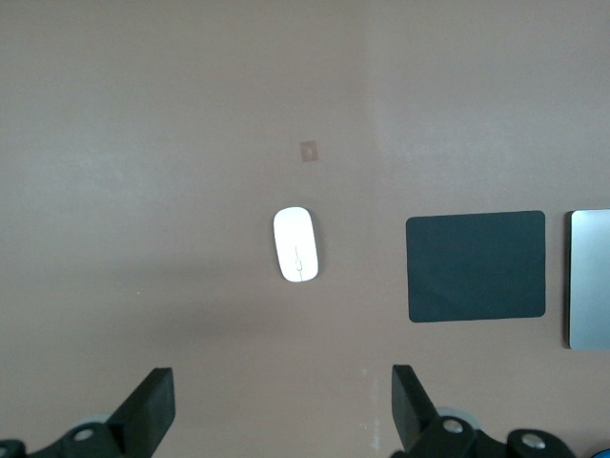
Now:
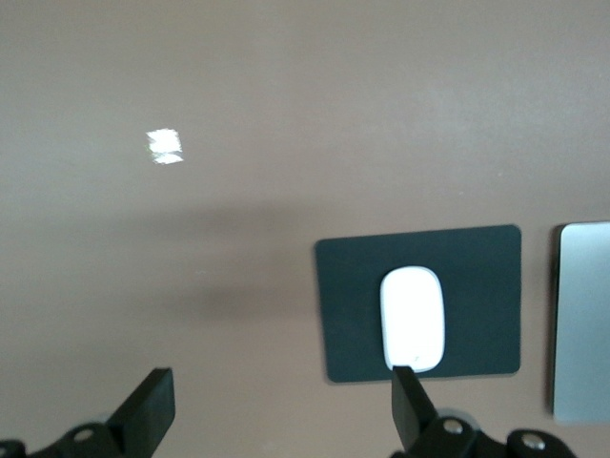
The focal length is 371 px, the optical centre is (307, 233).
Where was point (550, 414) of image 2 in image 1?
[567, 346]
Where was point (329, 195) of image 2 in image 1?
[418, 187]
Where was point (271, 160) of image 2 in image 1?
[380, 162]
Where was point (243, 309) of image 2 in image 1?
[353, 265]
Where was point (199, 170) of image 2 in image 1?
[331, 167]
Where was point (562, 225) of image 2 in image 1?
[573, 211]
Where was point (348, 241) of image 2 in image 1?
[429, 219]
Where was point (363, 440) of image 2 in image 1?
[433, 367]
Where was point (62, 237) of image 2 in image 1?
[228, 210]
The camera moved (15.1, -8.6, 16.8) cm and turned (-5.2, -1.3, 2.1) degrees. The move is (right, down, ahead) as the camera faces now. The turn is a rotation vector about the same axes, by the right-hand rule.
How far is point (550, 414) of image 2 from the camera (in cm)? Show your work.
Same point in image 1: (567, 346)
Lens distortion: small
With the camera's turn undone = (567, 346) rotated by (5.2, 1.3, -2.1) degrees = (577, 302)
Disparity in y = 302 - 414 = -112 px
Pixels from centre = 302 - 233 = 69 px
Depth = (focal length × move down - pixels from centre × move ahead) / disparity = (371 × (-8.6) - 69 × 16.8) / (-112) = (-3190.6 - 1159.2) / (-112) = -4349.8 / (-112) = 38.8 cm
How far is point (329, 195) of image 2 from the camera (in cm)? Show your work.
Same point in image 1: (418, 187)
Lens distortion: small
With the camera's turn undone = (418, 187) rotated by (5.2, 1.3, -2.1) degrees = (427, 148)
Disparity in x = 427 - 329 = 98 px
Pixels from centre = 427 - 307 = 120 px
Depth = (focal length × move right - pixels from centre × move ahead) / disparity = (371 × 15.1 - 120 × 16.8) / 98 = (5602.1 - 2016) / 98 = 3586.1 / 98 = 36.6 cm
